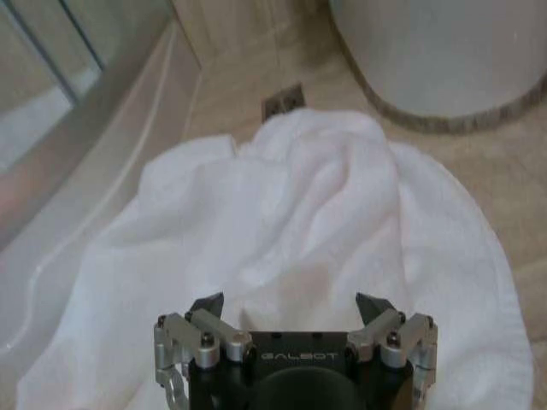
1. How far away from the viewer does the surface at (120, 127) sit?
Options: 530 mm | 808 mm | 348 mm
530 mm
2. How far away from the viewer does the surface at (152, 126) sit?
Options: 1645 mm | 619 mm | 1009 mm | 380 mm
619 mm
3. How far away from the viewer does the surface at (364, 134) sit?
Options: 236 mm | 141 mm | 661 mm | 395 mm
395 mm
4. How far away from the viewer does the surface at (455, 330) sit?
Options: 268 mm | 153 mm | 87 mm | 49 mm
268 mm
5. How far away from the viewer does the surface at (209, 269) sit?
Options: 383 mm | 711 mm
383 mm
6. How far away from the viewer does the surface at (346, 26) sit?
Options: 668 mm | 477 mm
477 mm
